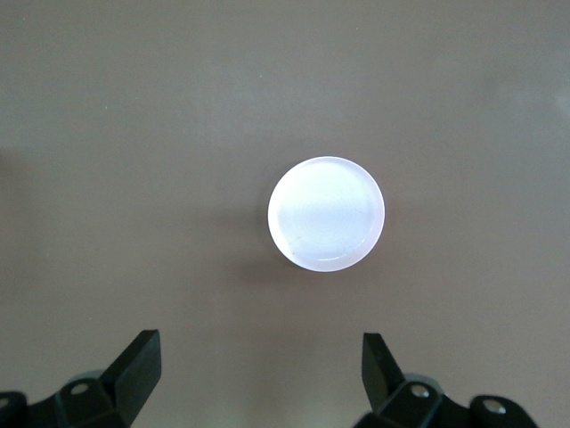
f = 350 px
Query: What's the range from the camera to the pale pink plate located at 326,214?
1. 56.1 cm
2. 200.9 cm
3. 106.2 cm
Result: 1. 56.1 cm
Query: depth of the surface at 346,226
1. 35.6 cm
2. 56.6 cm
3. 22.4 cm
4. 89.8 cm
Result: 2. 56.6 cm
Query: What's the camera's distance to the surface at 100,85?
1. 16.8 cm
2. 29.5 cm
3. 52.0 cm
4. 9.5 cm
Result: 3. 52.0 cm
